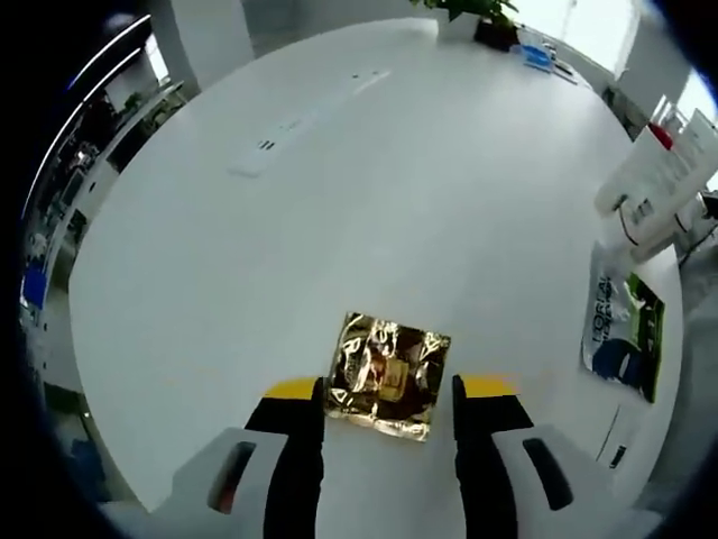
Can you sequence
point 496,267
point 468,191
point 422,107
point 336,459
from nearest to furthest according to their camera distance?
point 336,459 → point 496,267 → point 468,191 → point 422,107

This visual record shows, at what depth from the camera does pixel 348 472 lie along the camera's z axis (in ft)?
0.33

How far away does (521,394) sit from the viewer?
114 millimetres

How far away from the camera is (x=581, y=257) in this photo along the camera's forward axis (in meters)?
0.15

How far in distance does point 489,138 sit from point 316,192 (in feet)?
0.61

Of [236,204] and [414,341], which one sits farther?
[236,204]

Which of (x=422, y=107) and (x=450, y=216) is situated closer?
(x=450, y=216)

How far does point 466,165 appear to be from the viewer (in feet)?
0.60

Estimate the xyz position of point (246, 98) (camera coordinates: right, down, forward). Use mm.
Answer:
(-240, -315, 279)

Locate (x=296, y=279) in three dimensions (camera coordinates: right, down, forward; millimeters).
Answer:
(-55, 2, 146)

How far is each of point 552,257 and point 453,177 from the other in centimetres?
10.2

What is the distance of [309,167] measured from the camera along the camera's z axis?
186 mm

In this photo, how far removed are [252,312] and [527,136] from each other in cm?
33.3

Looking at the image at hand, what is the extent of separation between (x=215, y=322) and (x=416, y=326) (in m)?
0.14

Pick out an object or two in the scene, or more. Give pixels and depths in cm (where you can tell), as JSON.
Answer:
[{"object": "group", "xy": [656, 180]}, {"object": "white table", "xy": [369, 191], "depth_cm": 17.2}]

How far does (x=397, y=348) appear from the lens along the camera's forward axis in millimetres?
129

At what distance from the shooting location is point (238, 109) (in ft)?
0.86

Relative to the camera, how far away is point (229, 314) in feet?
0.45
